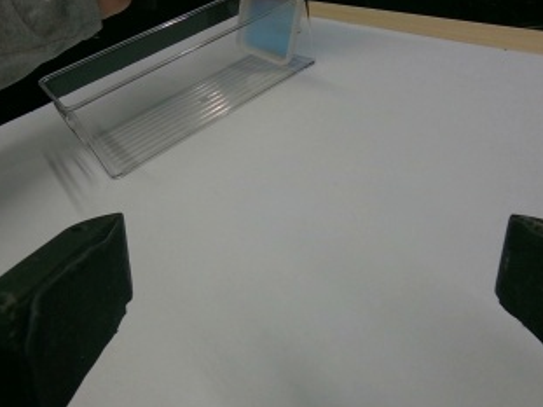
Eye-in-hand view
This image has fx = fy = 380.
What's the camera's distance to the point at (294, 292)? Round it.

It's 21cm away.

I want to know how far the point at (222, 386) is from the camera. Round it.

That's 18cm.

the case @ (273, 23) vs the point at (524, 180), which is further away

The case @ (273, 23) is deeper.

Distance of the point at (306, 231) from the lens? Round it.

The camera is 24cm from the point at (306, 231).

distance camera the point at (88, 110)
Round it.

About 31cm from the camera.

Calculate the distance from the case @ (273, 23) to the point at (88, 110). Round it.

Just about 21cm.

